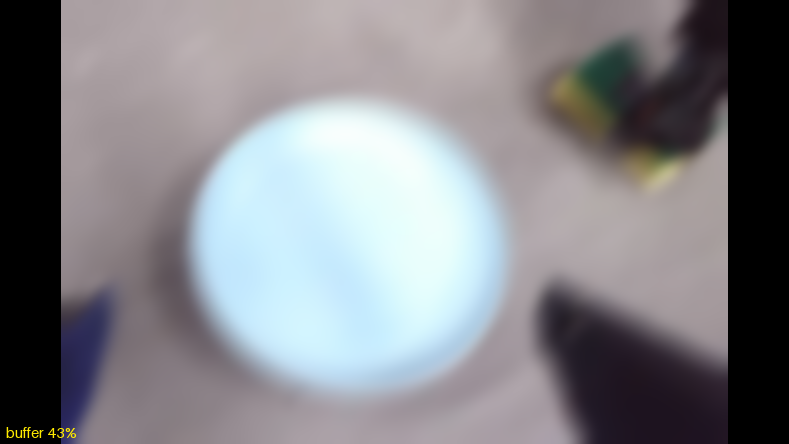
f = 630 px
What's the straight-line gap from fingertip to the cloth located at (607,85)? 415 millimetres
